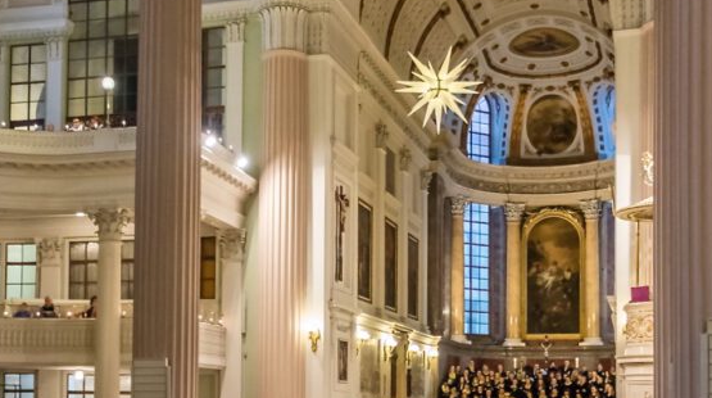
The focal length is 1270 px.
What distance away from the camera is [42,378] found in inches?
1087

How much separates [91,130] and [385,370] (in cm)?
1217

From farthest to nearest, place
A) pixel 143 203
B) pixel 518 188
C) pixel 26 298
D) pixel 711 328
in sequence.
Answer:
pixel 518 188
pixel 26 298
pixel 143 203
pixel 711 328

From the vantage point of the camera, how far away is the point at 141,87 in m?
16.4

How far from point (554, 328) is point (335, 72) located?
65.4 feet

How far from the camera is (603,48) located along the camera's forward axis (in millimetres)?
41351

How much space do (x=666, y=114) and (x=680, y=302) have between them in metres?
2.04

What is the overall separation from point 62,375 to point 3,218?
3.71m

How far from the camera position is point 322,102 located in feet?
89.4

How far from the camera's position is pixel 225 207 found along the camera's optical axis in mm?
25525

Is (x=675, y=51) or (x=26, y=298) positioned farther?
(x=26, y=298)

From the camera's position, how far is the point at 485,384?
40138 millimetres

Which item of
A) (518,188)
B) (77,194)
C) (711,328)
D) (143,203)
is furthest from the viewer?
(518,188)

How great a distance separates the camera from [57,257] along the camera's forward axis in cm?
2819

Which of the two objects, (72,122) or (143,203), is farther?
(72,122)

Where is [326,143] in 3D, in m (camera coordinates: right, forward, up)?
(-0.64, 27.35, 1.21)

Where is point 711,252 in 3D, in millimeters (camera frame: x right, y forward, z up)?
(2432, 8659, -364)

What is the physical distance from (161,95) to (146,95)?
20 cm

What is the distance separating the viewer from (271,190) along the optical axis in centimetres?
2664

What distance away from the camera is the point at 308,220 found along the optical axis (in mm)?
26750

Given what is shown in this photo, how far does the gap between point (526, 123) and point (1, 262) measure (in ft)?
74.0

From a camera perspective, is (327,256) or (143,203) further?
(327,256)

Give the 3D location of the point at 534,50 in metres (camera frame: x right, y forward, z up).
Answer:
(6.07, 42.99, 5.04)
